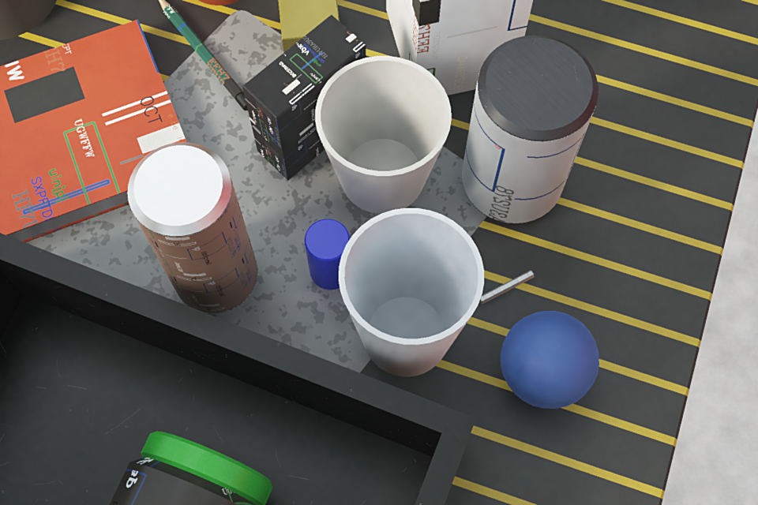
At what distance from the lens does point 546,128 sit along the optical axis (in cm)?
55.4

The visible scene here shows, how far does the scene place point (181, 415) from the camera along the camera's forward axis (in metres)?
0.62

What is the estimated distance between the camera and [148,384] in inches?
24.57

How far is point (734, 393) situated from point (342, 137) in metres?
1.01

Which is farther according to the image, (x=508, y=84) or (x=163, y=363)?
(x=163, y=363)

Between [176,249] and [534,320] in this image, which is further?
[534,320]

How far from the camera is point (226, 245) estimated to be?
55.9cm

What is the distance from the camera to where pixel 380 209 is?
0.66 metres

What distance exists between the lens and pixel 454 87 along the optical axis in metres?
0.69

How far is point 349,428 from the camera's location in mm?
615

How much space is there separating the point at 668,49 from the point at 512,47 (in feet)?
0.63

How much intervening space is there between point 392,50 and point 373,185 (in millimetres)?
144

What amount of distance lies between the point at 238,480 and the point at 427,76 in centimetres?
25.6

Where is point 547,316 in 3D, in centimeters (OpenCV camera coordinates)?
(9.6, 3.6, 59.3)

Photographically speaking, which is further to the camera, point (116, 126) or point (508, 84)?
point (116, 126)

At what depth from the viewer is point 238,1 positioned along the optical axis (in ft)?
2.39

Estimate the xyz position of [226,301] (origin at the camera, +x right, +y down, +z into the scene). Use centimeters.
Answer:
(-9.2, 2.9, 62.3)
